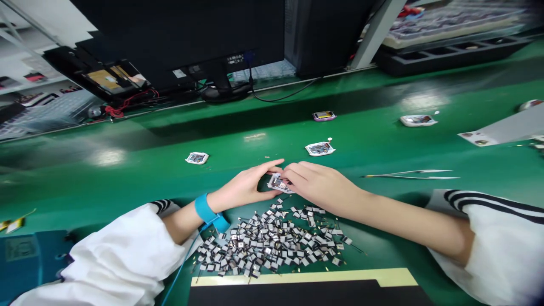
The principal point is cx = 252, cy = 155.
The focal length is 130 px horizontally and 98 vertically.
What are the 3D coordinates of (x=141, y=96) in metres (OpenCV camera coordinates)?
(-0.444, -0.313, 0.525)

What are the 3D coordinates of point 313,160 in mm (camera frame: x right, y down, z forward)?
(122, 14, 264)

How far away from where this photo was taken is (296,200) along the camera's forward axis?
21.9cm

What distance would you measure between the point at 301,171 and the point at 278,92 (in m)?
0.44

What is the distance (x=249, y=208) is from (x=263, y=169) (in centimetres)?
9.4

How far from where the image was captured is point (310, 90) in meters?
0.42

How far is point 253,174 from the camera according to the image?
20.5 centimetres

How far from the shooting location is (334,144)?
0.28 meters

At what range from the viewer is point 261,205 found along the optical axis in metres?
0.22

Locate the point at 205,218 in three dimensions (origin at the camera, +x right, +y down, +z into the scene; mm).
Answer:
(-68, 121, 191)

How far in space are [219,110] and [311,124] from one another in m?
0.36

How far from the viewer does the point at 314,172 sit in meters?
0.17

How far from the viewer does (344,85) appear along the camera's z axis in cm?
51.8

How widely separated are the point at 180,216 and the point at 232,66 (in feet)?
1.84

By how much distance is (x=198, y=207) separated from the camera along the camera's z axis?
191 millimetres

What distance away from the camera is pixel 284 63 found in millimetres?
495

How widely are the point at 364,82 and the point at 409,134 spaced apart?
0.36 m
